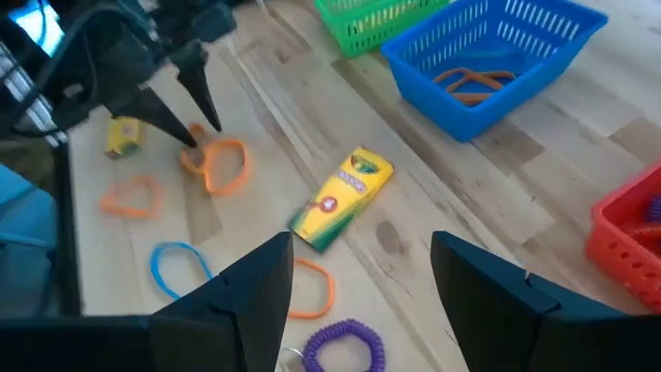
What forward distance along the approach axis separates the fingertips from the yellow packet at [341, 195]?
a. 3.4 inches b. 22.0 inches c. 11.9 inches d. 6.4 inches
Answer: d
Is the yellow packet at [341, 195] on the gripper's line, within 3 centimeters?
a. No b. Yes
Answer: a
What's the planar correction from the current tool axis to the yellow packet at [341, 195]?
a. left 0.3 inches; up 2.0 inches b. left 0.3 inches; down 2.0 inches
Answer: b
